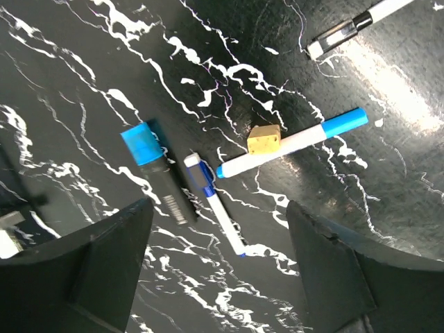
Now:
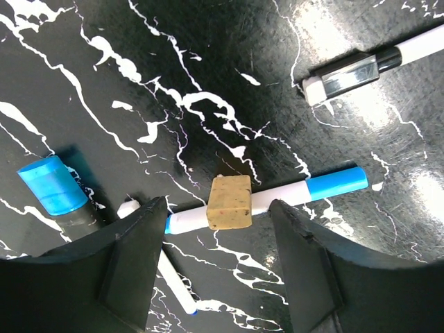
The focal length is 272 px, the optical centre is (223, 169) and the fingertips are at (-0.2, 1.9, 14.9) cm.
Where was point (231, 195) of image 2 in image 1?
[264, 132]
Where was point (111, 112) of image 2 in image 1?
[180, 86]
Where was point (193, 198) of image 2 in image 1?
[238, 147]
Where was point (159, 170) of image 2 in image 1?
[213, 126]
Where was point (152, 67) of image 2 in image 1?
[207, 52]
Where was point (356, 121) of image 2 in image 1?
[351, 71]
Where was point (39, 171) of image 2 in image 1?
[132, 131]
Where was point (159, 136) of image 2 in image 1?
[212, 100]
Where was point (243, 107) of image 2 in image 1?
[268, 71]
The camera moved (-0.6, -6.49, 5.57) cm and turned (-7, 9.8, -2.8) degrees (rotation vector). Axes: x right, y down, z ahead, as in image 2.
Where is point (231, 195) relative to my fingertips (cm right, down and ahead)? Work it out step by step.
Same point in image 1: (264, 132)
Lens distortion: small
Without the rotation = (264, 132) rotated by (7, -9.8, 2.8) degrees = (220, 99)
Shift in y = 99 - 195 = -96 px
Pixels from centre = 99 - 169 = -70 px
Depth = (focal length · move down - pixels from centre · move ahead) / shift = (272 · (-6.49) - (-70) · 5.57) / (-96) = (-1765.28 - (-389.9)) / (-96) = -1375.38 / (-96) = 14.3 cm
Right of the camera = (x - centre x) · depth / focal length = (231 - 223) · 14.3 / 272 = 0.4 cm
Down from the camera = (y - centre y) · depth / focal length = (195 - 169) · 14.3 / 272 = 1.4 cm
Offset = (right, down, depth) - fingertips = (0.4, 1.4, 14.3) - (-0.2, 1.9, 14.9) = (0.6, -0.5, -0.6) cm
Between the fingers? yes
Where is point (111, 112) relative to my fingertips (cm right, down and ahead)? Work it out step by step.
Same point in image 1: (180, 86)
Lens distortion: small
Without the rotation = (180, 86) rotated by (7, -9.8, 2.8) degrees = (133, 40)
Shift in y = 40 - 112 = -72 px
Pixels from centre = 40 - 169 = -129 px
Depth = (focal length · move down - pixels from centre · move ahead) / shift = (272 · (-6.49) - (-129) · 5.57) / (-72) = (-1765.28 - (-718.53)) / (-72) = -1046.75 / (-72) = 14.5 cm
Right of the camera = (x - centre x) · depth / focal length = (111 - 223) · 14.5 / 272 = -6.0 cm
Down from the camera = (y - centre y) · depth / focal length = (112 - 169) · 14.5 / 272 = -3.0 cm
Offset = (right, down, depth) - fingertips = (-6.0, -3.0, 14.5) - (-0.2, 1.9, 14.9) = (-5.8, -4.9, -0.4) cm
Between the fingers? no
